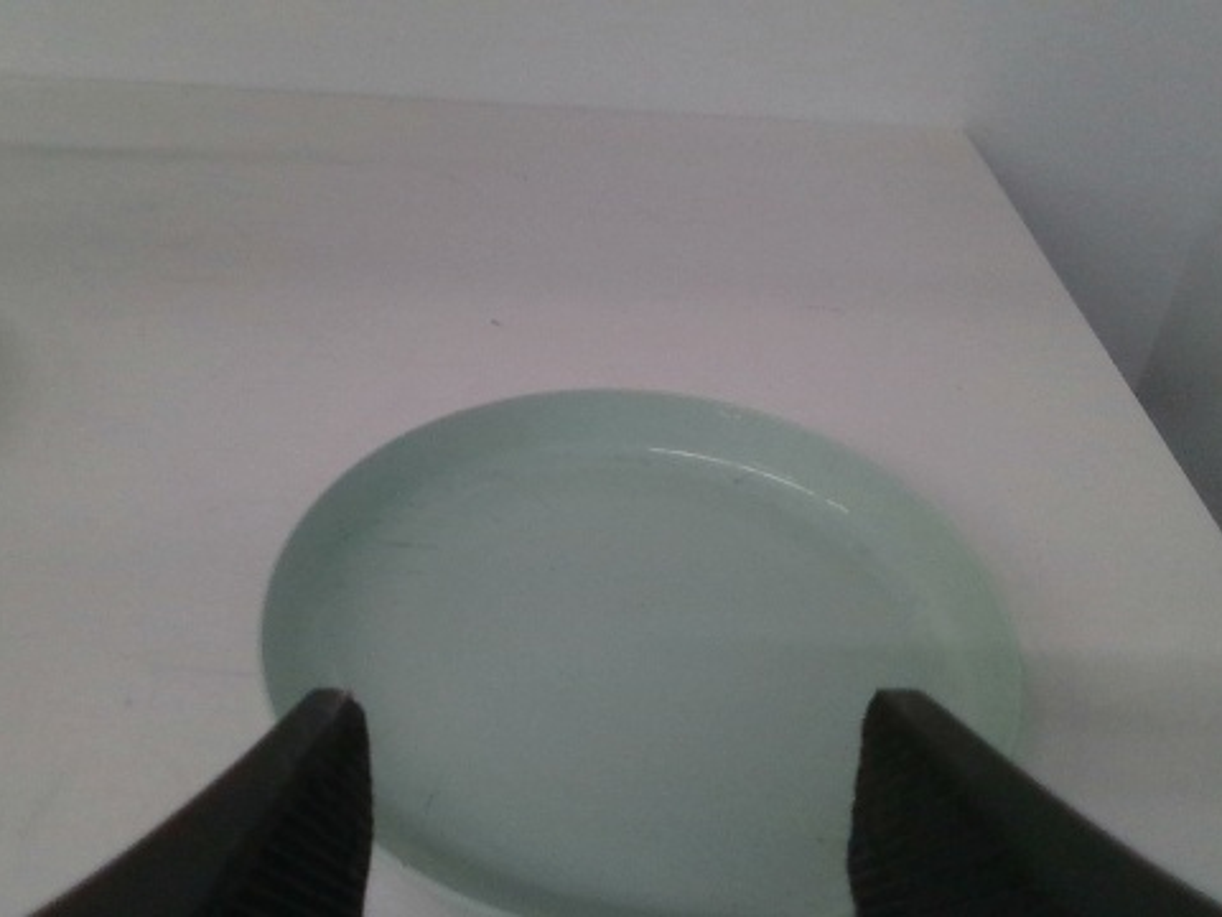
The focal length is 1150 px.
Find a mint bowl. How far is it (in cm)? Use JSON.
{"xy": [637, 612], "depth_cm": 31.4}
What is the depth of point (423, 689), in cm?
29.0
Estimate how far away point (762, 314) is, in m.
0.447
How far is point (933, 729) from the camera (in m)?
0.104
